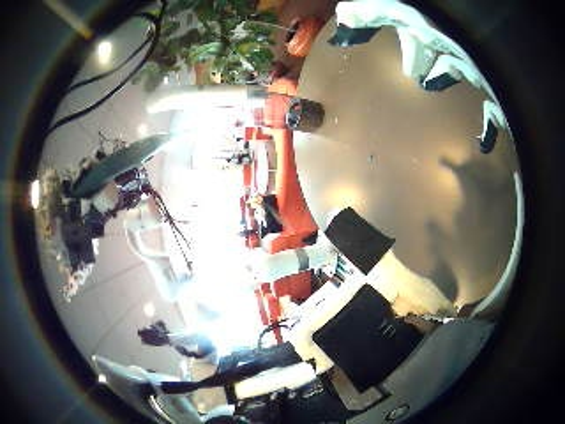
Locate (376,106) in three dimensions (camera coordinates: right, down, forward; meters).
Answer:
(0.219, -0.227, 0.203)

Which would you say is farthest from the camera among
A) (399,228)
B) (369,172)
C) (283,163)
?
(283,163)

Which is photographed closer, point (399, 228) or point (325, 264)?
point (399, 228)

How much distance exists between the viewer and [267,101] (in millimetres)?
335

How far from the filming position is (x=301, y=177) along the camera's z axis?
1.883 ft

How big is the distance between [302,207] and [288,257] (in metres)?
0.841

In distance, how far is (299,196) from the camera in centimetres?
119.0

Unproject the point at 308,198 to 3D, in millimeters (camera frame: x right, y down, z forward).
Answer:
(121, -41, 540)

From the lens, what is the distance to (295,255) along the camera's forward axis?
18.50 inches

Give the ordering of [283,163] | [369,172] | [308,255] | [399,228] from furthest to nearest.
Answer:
1. [283,163]
2. [308,255]
3. [369,172]
4. [399,228]

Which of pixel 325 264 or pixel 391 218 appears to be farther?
pixel 325 264

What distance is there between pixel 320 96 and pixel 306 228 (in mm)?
1203

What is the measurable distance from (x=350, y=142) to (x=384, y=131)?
3.98 inches

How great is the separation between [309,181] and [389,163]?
0.316 m

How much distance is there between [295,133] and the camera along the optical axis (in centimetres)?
56.3

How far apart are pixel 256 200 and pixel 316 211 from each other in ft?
2.958

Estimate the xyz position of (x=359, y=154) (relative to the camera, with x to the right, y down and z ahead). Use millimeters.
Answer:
(200, -135, 286)

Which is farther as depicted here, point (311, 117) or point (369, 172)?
point (311, 117)

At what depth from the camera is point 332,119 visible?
34.3 centimetres

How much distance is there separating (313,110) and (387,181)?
0.315 meters

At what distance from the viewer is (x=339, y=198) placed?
0.371 m

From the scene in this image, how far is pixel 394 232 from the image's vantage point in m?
0.218

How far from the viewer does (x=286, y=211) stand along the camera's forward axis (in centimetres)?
121.3
